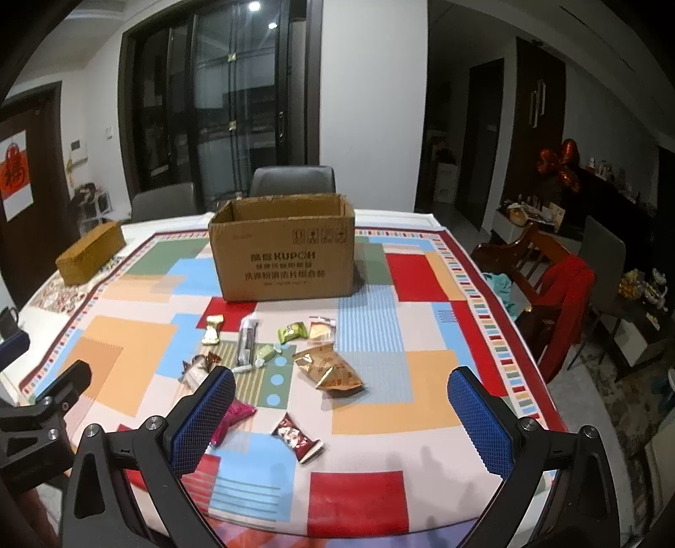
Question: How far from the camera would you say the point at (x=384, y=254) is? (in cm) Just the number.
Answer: 60.3

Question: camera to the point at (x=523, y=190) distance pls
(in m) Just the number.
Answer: 2.010

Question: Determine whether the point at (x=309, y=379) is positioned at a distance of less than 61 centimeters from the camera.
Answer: yes

